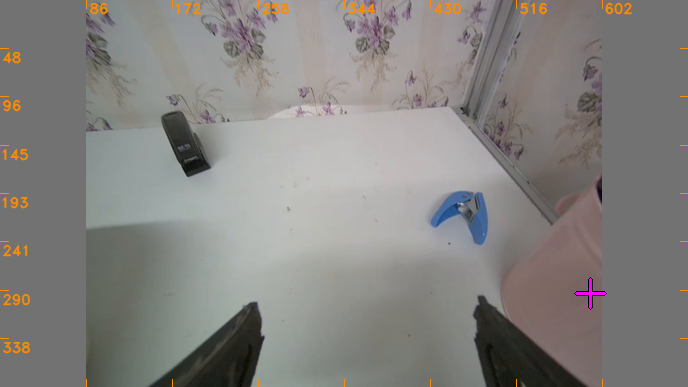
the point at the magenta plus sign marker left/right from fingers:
right: 0.122 meters
